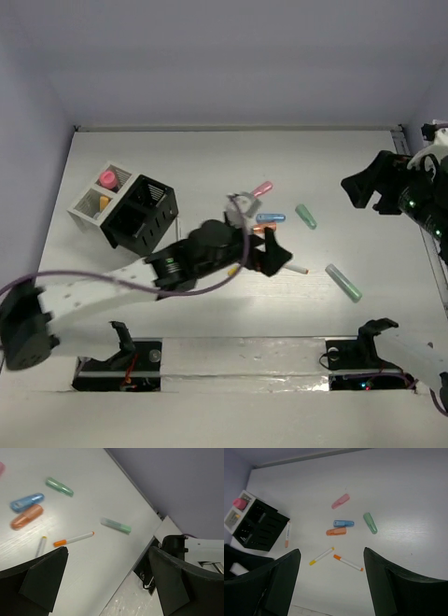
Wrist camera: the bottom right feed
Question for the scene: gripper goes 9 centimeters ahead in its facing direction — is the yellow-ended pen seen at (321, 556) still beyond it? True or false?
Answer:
true
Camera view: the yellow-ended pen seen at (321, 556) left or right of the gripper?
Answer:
left
